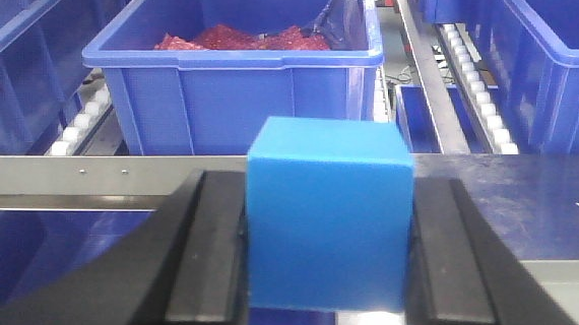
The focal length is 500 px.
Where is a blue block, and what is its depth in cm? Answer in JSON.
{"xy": [327, 237], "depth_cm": 10.4}
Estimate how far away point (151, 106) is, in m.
0.61
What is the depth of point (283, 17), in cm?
97.7
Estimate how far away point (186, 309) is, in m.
0.08
